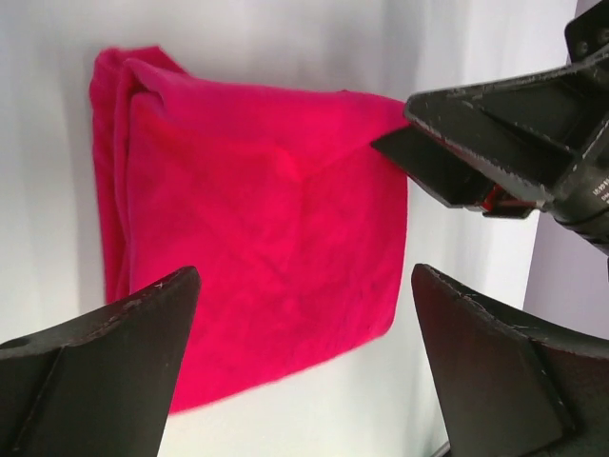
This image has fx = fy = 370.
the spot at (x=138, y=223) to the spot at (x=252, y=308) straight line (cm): 8.9
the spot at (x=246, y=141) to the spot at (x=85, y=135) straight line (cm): 7.9
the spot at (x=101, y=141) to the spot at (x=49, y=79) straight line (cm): 3.3
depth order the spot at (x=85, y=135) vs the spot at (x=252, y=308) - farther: spot at (x=252, y=308)
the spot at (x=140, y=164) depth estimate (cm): 17.5
